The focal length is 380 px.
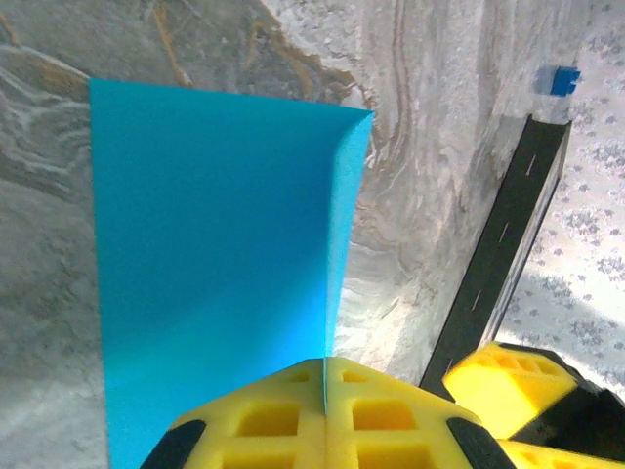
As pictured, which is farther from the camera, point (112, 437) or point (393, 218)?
point (393, 218)

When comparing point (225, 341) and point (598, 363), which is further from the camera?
point (598, 363)

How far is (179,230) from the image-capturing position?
89 millimetres

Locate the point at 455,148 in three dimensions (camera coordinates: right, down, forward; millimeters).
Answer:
(91, -57, 250)

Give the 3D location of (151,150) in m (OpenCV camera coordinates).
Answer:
(-0.034, -0.017, 0.078)

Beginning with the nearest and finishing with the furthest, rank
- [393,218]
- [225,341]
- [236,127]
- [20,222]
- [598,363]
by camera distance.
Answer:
[20,222] < [236,127] < [225,341] < [393,218] < [598,363]

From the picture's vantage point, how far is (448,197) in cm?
27.4

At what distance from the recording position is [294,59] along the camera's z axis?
0.105m

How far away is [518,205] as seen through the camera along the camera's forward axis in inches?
16.31

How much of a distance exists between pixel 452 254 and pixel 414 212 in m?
0.139

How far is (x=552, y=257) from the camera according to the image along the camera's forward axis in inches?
26.01

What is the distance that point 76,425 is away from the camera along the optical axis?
8.8 centimetres

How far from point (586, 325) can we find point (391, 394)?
72.0 centimetres

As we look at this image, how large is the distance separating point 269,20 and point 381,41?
0.192ft

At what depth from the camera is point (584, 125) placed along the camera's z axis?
2.086ft

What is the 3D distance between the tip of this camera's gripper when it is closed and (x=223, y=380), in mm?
41

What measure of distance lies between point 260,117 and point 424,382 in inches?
15.86

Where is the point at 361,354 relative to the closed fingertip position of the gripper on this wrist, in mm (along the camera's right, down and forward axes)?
(26, 38, 141)

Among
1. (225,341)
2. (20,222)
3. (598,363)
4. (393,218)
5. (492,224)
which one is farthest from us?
(598,363)

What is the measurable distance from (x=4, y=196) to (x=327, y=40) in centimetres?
9.2

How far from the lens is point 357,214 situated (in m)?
0.168

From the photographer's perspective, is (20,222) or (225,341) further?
(225,341)

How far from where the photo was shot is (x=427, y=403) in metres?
0.068

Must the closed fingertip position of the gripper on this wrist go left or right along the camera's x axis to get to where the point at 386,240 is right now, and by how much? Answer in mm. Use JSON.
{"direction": "right", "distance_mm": 36}

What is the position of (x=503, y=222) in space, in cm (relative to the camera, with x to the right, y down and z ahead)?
(20.4, -1.4, 41.8)

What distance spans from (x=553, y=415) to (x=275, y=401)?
0.191 metres

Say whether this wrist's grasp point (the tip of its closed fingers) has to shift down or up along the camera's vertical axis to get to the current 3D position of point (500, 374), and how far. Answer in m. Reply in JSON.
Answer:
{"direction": "down", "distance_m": 0.033}
